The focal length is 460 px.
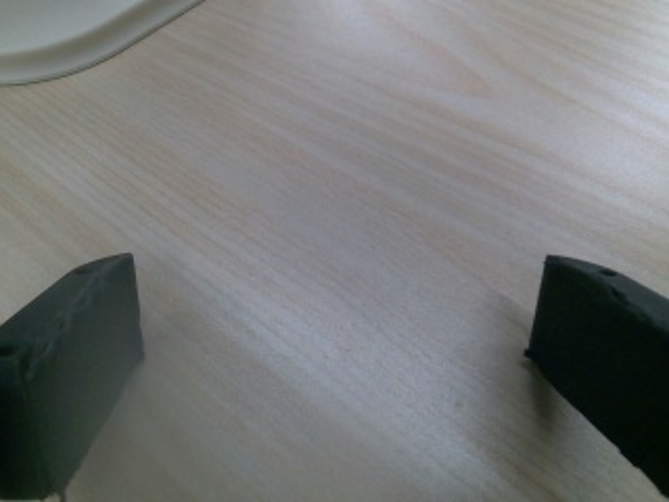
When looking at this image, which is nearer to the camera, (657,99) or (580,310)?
(580,310)

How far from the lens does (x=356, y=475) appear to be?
9.0 centimetres

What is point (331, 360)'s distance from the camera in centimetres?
10.1

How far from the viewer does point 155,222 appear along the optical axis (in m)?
0.113

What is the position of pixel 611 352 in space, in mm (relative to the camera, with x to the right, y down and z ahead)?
(44, 16, 76)

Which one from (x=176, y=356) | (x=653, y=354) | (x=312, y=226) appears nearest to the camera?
(x=653, y=354)

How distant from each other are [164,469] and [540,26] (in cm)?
17.8

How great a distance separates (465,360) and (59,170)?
4.53 inches

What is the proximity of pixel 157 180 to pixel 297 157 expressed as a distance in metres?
0.039

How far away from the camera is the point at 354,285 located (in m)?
0.111

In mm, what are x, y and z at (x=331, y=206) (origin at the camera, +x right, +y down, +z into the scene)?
(-1, -12, 121)

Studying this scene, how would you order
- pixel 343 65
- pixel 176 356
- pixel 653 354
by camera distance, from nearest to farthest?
pixel 653 354, pixel 176 356, pixel 343 65

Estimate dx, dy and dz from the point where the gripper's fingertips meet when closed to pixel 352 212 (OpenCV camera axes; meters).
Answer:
(0.005, -0.019, 0.008)

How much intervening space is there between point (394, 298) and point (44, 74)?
0.123 metres

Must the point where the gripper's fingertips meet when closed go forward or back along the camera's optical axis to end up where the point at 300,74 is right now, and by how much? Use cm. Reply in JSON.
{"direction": "forward", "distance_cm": 3.2}

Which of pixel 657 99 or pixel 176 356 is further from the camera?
pixel 657 99

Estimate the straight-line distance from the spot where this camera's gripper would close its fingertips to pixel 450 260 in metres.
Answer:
0.031

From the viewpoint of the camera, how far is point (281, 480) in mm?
88

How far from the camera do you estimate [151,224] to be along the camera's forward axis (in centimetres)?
11.3

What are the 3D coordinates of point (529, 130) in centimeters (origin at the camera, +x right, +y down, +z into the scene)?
(5.8, -3.6, 14.0)

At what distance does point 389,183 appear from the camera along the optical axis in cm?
12.7

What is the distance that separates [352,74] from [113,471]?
12.7 centimetres

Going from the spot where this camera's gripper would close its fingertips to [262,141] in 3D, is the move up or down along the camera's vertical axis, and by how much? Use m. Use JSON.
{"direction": "up", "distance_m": 0.040}

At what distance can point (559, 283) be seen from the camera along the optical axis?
8.8 cm

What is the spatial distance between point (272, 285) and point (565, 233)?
0.078m

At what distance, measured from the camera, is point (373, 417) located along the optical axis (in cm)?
9.6

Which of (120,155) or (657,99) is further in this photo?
(657,99)
